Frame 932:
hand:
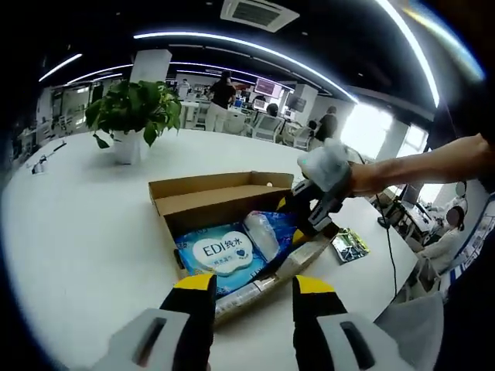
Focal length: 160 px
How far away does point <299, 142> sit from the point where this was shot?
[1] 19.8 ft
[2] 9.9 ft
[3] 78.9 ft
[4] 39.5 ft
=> 2
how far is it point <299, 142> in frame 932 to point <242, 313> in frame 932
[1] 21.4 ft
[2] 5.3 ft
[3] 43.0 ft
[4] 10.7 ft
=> 4
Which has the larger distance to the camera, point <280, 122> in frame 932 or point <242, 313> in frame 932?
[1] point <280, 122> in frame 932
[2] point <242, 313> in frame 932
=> 1
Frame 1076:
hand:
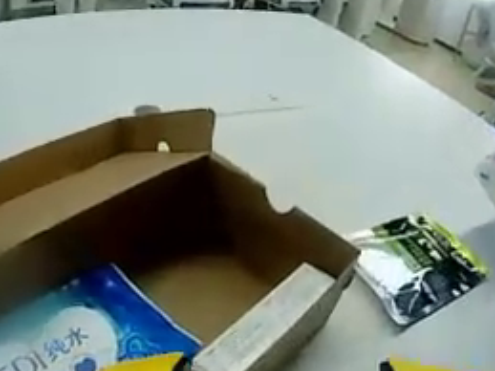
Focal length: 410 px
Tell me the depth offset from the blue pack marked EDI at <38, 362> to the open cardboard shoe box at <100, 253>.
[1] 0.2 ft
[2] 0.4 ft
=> 1
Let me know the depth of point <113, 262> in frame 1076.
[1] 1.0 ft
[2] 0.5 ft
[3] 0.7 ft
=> 1
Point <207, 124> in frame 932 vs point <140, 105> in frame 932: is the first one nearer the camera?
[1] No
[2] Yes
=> 1
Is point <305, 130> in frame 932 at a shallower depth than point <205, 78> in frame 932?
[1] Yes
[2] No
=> 1
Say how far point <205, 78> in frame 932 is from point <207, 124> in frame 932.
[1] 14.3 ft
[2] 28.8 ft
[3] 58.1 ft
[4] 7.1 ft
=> 1
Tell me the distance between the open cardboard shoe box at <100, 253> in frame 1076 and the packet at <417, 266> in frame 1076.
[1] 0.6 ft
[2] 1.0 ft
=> 2
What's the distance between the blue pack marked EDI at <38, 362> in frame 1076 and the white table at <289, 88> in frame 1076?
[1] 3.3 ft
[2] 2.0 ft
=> 2
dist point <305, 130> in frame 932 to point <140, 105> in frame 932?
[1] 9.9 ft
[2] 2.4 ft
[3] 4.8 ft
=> 1
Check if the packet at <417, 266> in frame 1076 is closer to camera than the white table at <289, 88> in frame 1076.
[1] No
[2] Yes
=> 2
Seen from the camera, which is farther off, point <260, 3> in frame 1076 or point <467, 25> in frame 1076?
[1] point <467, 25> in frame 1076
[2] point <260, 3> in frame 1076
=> 1
